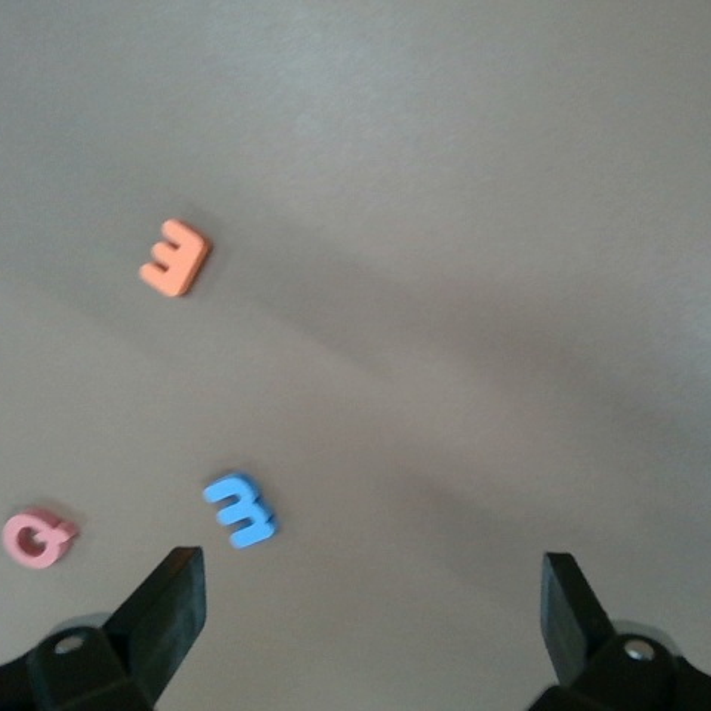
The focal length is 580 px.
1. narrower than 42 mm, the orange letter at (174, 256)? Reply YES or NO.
YES.
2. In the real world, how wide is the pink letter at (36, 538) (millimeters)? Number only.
34
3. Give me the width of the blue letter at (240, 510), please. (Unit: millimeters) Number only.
26
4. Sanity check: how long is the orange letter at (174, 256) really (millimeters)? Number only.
34
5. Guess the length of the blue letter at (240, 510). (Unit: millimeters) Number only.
37
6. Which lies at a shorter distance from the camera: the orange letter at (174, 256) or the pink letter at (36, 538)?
orange letter
